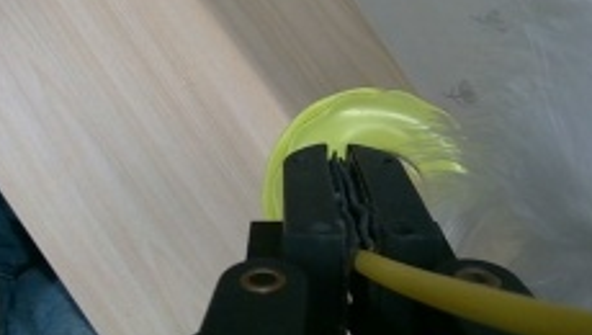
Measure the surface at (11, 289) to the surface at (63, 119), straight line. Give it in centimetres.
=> around 14.8 centimetres
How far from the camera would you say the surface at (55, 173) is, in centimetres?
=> around 38.0 centimetres
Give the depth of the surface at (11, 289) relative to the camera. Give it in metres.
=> around 0.429 metres
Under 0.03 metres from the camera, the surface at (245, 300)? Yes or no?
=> no
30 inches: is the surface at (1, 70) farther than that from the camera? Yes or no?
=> no
